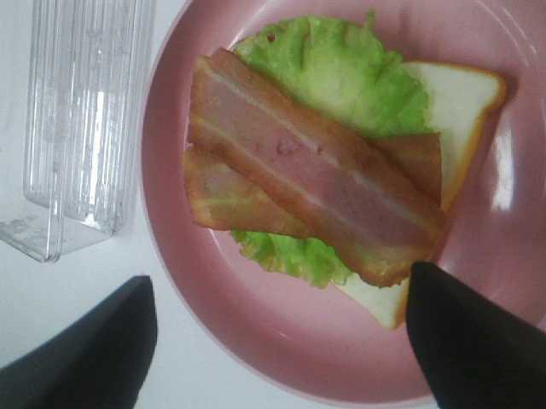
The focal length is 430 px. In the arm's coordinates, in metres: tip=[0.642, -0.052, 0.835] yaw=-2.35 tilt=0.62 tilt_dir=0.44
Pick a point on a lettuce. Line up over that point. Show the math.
Lettuce: at (330, 63)
Going straight down, the gripper lands at: (347, 251)
Error right in the picture ≈ -0.018 m
Error up in the picture ≈ 0.074 m
Picture right, in the arm's axes = (cos(yaw), sin(yaw)) = (cos(-2.35), sin(-2.35)) = (-0.703, -0.711)
Picture up, in the arm's axes = (-sin(yaw), cos(yaw)) = (0.711, -0.703)
Move = error right × picture right + error up × picture up = -0.018 × (-0.703, -0.711) + 0.074 × (0.711, -0.703) = (0.065, -0.039) m
Target = tip + move = (0.642, -0.052) + (0.065, -0.039) = (0.707, -0.091) m
Distance to move = √(0.065² + (-0.039)²) = 0.076 m
Lined up before the move (within 0.02 m)? 0.076 ≥ 0.02, so no
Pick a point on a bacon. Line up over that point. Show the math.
Bacon: at (311, 164)
Going straight down, the gripper lands at: (347, 251)
Error right in the picture ≈ -0.020 m
Error up in the picture ≈ 0.032 m
Picture right, in the arm's axes = (cos(yaw), sin(yaw)) = (cos(-2.35), sin(-2.35)) = (-0.703, -0.711)
Picture up, in the arm's axes = (-sin(yaw), cos(yaw)) = (0.711, -0.703)
Move = error right × picture right + error up × picture up = -0.020 × (-0.703, -0.711) + 0.032 × (0.711, -0.703) = (0.037, -0.008) m
Target = tip + move = (0.642, -0.052) + (0.037, -0.008) = (0.679, -0.060) m
Distance to move = √(0.037² + (-0.008)²) = 0.038 m
Lined up before the move (within 0.02 m)? 0.038 ≥ 0.02, so no
